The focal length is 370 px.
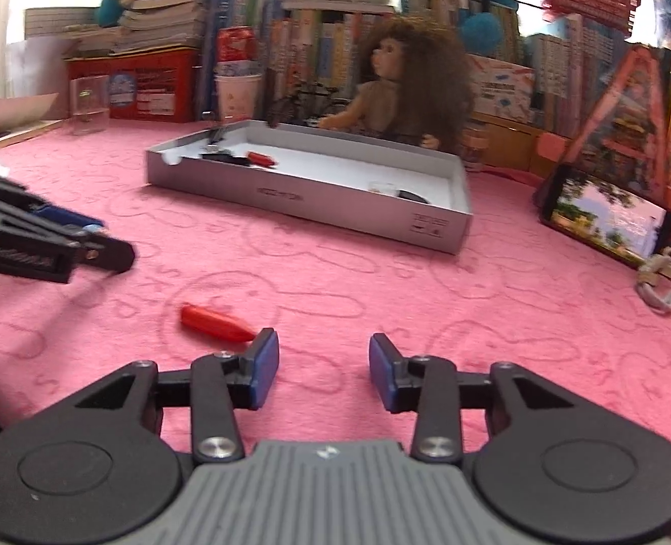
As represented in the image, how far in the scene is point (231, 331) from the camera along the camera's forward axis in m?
0.174

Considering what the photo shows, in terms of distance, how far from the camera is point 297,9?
56.1cm

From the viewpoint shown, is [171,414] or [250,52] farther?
[250,52]

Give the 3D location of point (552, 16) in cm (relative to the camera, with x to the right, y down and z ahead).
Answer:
(41.5, -47.1, 49.8)

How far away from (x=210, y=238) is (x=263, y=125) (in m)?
0.311

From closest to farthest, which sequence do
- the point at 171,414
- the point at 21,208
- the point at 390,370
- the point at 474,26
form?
the point at 390,370 → the point at 171,414 → the point at 21,208 → the point at 474,26

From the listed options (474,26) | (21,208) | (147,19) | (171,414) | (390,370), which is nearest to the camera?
(390,370)

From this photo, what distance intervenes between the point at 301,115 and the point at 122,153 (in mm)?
331

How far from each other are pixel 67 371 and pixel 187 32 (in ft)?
2.172

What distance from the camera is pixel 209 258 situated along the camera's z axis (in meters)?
0.239

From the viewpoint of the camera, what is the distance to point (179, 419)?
13.0 cm

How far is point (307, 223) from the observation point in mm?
305

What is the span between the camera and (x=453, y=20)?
1.766 feet

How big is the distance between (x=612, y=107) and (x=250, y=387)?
0.463 m

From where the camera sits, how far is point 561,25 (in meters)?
0.459

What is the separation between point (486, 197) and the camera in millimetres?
440

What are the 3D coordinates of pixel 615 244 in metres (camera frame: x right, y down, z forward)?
(0.311, -0.025, 0.334)

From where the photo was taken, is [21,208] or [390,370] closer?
[390,370]

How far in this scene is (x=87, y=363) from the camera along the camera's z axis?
0.147 metres

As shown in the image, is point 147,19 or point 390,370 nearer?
point 390,370

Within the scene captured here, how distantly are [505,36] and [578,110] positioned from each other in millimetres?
183

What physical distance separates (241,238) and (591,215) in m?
0.371

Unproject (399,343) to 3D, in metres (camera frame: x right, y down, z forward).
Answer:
(0.034, 0.037, 0.194)
